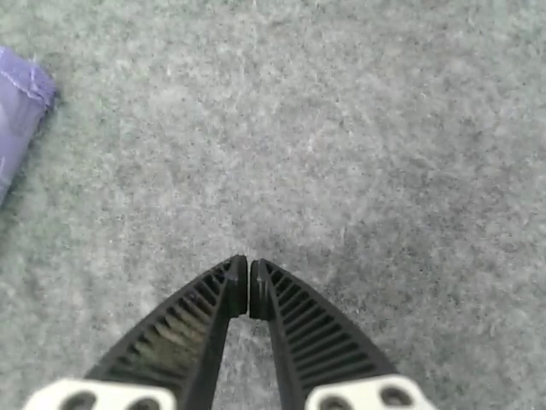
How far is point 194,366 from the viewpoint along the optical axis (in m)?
0.085

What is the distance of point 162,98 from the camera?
16.7 centimetres

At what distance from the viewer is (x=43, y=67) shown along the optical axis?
0.169m

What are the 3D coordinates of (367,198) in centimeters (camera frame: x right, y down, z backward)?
(3.5, -0.3, -15.8)

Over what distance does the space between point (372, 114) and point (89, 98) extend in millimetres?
123

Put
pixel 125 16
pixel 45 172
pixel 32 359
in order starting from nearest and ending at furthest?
1. pixel 32 359
2. pixel 45 172
3. pixel 125 16

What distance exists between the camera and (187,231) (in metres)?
0.151

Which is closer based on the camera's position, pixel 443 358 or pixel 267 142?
pixel 443 358

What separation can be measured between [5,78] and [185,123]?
7.6cm

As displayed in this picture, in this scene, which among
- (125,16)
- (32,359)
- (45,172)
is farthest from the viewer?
(125,16)

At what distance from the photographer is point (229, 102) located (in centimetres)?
16.8

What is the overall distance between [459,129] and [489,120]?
0.050ft

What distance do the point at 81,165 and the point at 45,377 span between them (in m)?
0.079

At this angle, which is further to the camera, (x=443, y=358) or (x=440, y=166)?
(x=440, y=166)

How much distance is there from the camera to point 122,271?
0.145 metres

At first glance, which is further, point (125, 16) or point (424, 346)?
point (125, 16)

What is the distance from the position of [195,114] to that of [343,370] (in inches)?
4.82

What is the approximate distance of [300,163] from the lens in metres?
0.162

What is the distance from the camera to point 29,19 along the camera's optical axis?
0.177 m

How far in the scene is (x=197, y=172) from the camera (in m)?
0.158

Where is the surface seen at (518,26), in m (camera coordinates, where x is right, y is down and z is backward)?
(0.117, -0.088, -0.189)

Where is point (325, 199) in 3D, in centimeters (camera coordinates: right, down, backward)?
(1.8, -0.2, -15.7)

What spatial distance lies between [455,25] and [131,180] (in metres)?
0.168
